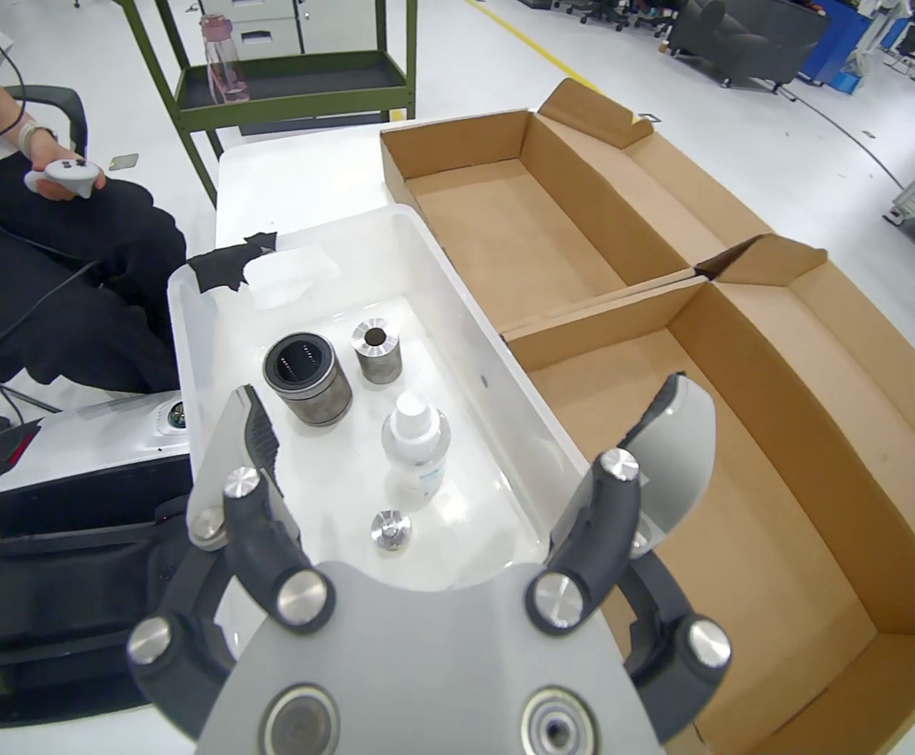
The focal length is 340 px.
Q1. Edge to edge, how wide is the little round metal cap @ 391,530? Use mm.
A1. 25 mm.

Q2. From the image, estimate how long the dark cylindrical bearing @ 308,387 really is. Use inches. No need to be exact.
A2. 3 in.

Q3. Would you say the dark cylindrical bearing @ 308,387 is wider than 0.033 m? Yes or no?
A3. Yes.

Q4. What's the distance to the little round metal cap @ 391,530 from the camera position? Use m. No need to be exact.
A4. 0.21 m.

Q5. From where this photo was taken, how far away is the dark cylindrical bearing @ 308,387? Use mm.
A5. 233 mm.

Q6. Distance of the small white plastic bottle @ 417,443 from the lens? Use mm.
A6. 171 mm.

